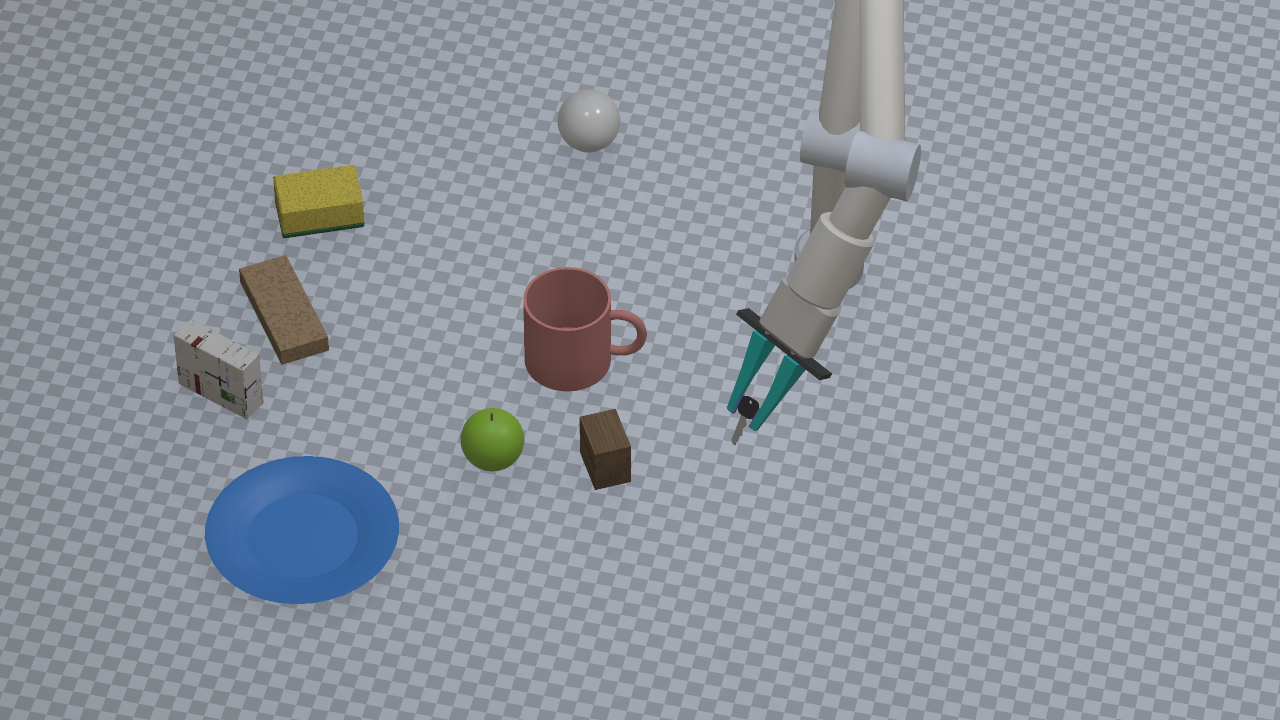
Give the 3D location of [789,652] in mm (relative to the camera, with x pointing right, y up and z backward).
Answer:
(143, -279, -4069)

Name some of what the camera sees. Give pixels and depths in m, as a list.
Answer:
- mug (572,329): 4.230 m
- key (745,414): 4.114 m

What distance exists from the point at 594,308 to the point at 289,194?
358 mm

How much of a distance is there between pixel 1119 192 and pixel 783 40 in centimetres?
41.9

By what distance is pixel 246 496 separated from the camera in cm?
418.4

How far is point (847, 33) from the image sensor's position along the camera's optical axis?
4.20m

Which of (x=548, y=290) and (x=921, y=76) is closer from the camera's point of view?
(x=548, y=290)

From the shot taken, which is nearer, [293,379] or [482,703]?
[482,703]

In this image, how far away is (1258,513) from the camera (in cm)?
419.1

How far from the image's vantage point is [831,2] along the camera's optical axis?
468.7cm

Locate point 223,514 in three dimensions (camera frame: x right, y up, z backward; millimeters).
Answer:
(-407, -151, -4166)

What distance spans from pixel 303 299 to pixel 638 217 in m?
0.37

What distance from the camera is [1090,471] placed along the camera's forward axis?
13.867 feet

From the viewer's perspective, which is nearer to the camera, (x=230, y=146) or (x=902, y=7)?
(x=902, y=7)

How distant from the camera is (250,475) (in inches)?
165.29

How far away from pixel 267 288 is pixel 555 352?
0.32 m

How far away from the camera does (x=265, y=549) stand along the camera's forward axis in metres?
4.15

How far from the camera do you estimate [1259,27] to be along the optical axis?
15.303 feet
